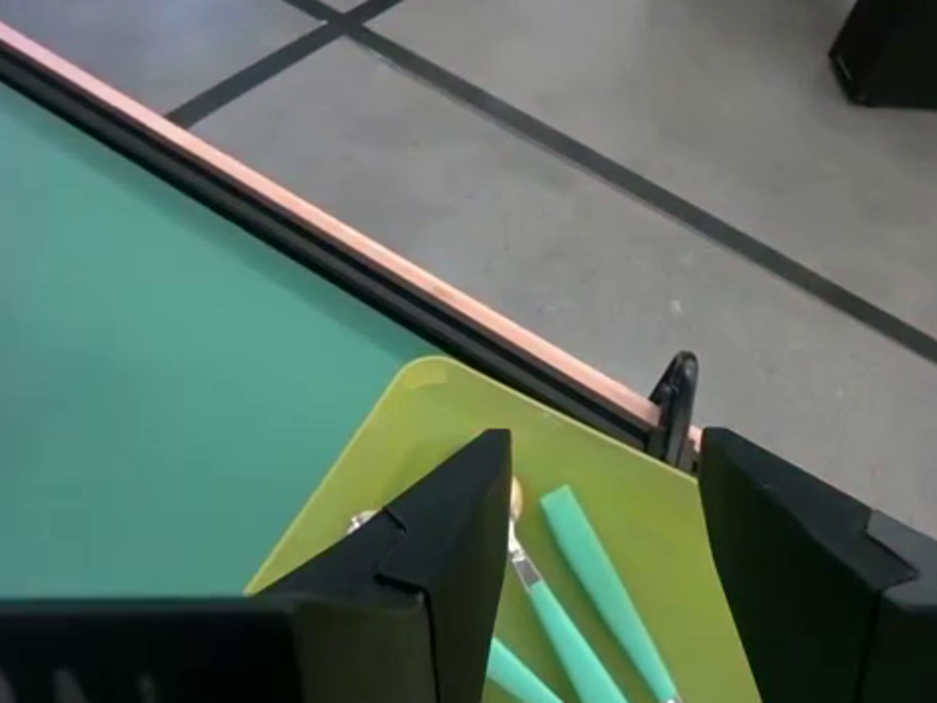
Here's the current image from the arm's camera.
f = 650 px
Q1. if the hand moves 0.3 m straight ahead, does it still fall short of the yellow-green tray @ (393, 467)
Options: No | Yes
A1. No

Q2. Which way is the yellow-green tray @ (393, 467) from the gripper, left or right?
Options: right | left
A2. left

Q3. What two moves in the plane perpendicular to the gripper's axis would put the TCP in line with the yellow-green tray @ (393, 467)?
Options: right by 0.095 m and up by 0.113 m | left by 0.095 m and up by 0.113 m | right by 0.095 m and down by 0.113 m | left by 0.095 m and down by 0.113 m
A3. left by 0.095 m and down by 0.113 m

